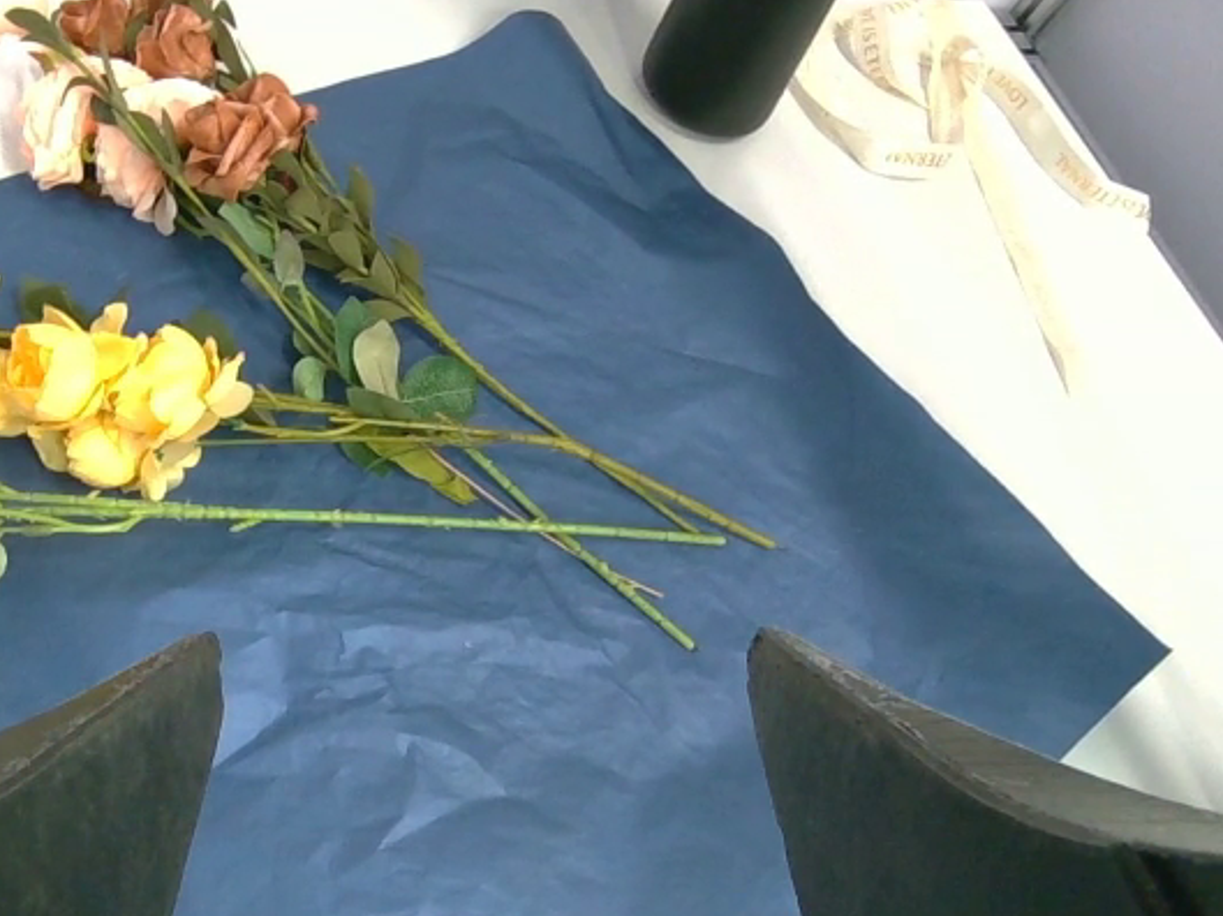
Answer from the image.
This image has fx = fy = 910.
Which way should the camera pan to bring the yellow rose @ (176, 389) to the middle of the frame: right or left?
left

Which side, left or right, should the arm veer to deliberately nudge the yellow rose @ (176, 389)?
left

